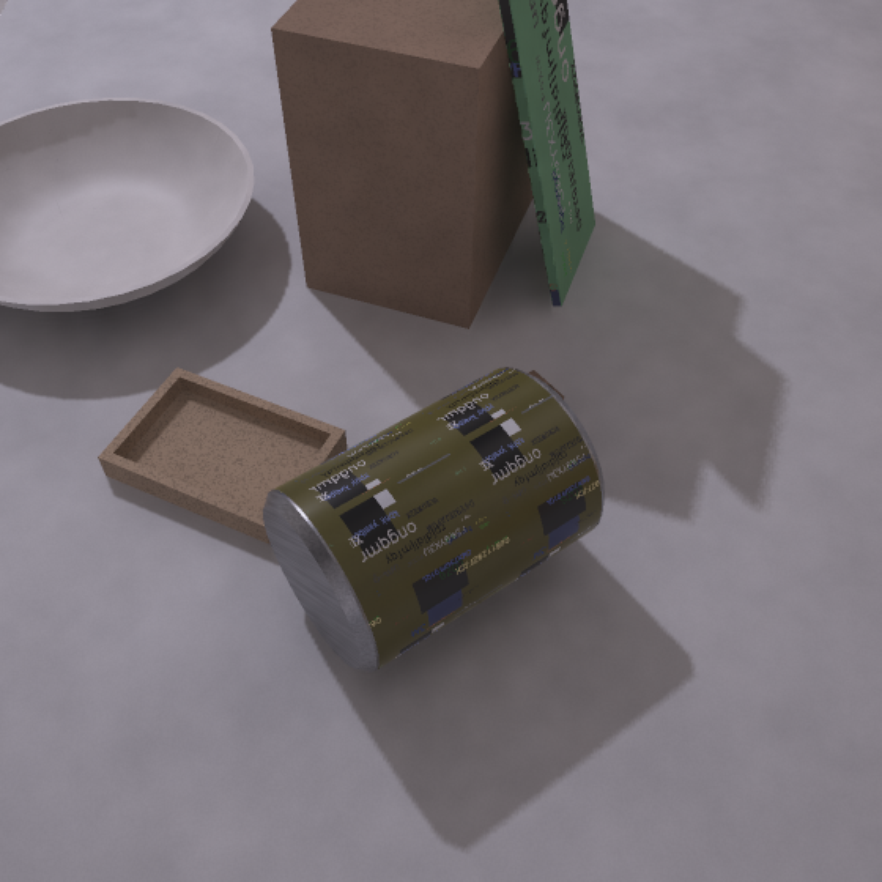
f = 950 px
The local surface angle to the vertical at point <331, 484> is 73°.
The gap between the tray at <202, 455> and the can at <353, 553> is 1.3 cm.
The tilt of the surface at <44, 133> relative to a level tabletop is 50°.
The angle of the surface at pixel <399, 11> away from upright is 90°.
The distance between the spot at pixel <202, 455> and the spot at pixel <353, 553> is 13.6 cm.
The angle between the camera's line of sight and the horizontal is 51°.
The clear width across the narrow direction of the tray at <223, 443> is 4.9 cm.
